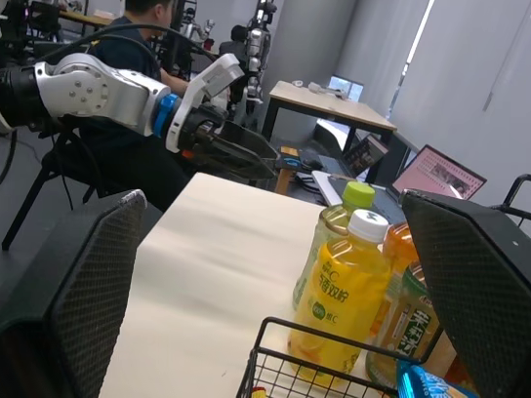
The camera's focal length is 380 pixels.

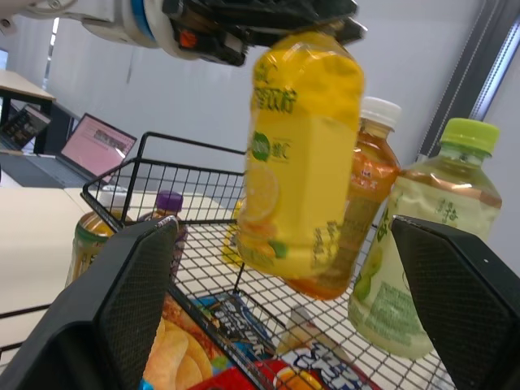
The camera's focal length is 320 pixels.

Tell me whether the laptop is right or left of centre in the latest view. Left
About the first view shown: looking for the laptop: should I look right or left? Right
